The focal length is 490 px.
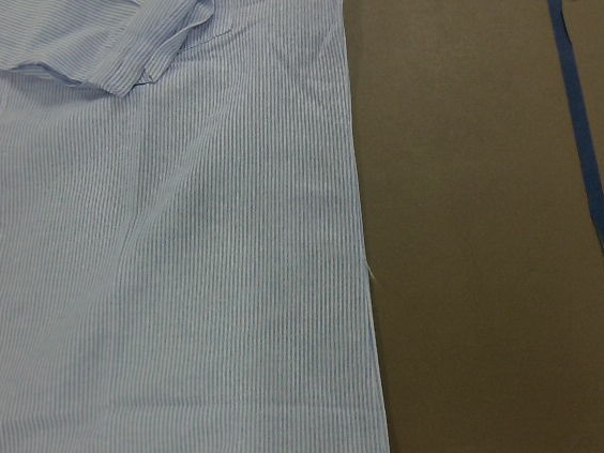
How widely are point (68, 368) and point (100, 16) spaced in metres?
0.256

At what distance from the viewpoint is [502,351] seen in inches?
11.06

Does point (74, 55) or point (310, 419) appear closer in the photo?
point (310, 419)

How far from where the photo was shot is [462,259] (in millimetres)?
297

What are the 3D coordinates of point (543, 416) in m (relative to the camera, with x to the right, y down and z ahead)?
(0.130, 0.102, 0.270)

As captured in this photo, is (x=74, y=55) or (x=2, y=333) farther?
(x=74, y=55)

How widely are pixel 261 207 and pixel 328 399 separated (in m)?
0.122

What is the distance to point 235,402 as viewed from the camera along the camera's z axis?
283 millimetres

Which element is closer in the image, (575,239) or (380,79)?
(575,239)

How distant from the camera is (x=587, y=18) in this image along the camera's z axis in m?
0.331

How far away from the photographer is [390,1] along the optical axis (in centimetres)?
34.9

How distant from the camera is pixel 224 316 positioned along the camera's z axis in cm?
29.8

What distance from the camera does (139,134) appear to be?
0.334 m

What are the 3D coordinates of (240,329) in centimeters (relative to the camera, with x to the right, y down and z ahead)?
(-3.7, 6.1, 29.5)

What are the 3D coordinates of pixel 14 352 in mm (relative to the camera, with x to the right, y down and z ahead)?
(-177, 78, 301)

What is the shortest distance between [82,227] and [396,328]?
0.683 ft

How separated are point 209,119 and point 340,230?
0.119 metres

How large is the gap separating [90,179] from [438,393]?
0.843 feet

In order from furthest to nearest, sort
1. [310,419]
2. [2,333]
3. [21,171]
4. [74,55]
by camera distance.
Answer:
[74,55], [21,171], [2,333], [310,419]

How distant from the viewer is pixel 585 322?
11.08 inches

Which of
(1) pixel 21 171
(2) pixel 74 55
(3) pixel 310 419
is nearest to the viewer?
(3) pixel 310 419

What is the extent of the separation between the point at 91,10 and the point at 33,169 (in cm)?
13.3

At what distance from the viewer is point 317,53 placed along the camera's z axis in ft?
1.116
